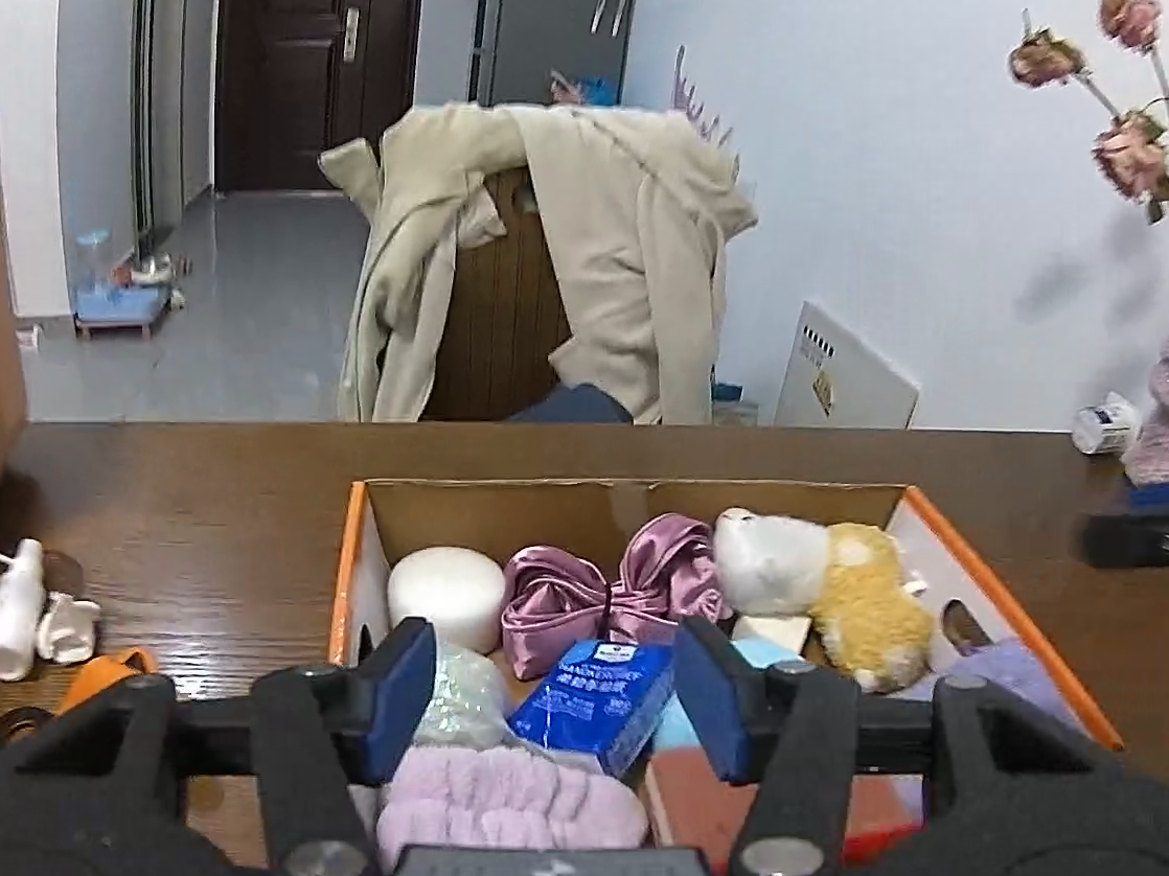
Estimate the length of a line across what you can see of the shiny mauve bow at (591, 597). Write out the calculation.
Physical size ~ 11.5 cm
Edge pixels: (501, 620), (715, 566)
Size in pixels = sqrt((715 - 501)**2 + (620 - 566)**2) = 221 px
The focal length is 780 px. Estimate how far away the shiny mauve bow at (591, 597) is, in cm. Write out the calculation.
Distance from the camera = focal length * physical size / size in pixels = 780 * 11.5 / 221 = 40.6 cm
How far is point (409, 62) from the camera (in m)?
4.098
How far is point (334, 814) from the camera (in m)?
0.067
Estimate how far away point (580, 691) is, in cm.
33.0
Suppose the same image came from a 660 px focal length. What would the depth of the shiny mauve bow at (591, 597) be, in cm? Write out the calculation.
Distance from the camera = focal length * physical size / size in pixels = 660 * 11.5 / 221 = 34.3 cm
